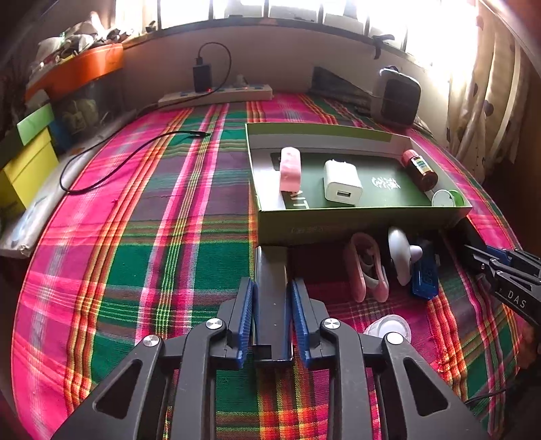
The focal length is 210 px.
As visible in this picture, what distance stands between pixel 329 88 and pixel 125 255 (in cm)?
56.8

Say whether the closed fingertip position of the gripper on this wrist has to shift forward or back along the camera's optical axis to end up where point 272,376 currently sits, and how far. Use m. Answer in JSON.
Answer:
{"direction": "back", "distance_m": 0.037}

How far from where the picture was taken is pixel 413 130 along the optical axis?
39.2 cm

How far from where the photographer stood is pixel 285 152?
18.3cm

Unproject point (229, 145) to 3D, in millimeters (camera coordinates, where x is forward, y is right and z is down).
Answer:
(241, -51, -105)

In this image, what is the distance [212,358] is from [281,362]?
4.4 centimetres

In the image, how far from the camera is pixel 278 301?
11.0 cm

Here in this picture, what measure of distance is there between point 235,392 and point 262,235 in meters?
0.097

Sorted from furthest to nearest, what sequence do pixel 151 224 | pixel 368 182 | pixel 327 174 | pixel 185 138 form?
pixel 185 138 → pixel 368 182 → pixel 327 174 → pixel 151 224

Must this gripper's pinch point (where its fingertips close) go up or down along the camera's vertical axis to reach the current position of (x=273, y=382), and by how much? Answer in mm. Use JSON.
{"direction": "down", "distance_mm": 48}

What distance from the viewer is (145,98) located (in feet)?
1.351

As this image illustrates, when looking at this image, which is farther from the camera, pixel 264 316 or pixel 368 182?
pixel 368 182

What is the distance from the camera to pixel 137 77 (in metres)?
0.358

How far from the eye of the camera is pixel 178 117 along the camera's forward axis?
0.320m

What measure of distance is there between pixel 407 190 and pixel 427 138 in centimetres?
34.9

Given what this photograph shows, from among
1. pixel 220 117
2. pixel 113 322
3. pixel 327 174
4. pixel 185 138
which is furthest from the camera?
pixel 220 117

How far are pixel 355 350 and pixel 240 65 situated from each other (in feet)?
1.897

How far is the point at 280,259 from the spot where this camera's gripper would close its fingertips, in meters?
0.018

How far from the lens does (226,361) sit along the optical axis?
2.56 inches

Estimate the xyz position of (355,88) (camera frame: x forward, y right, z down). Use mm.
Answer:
(414, 220, -364)

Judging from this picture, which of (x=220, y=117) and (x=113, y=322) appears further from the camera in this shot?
(x=220, y=117)

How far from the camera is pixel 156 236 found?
5.88 inches

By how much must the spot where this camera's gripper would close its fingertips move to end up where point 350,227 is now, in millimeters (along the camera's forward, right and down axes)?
(8, 57, -36)

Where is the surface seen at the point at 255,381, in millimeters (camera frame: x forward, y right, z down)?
(91, -8, 82)

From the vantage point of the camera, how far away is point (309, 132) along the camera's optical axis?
22.6 centimetres

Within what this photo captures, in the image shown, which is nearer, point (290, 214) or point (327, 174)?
point (290, 214)

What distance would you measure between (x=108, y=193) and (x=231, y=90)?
339 mm
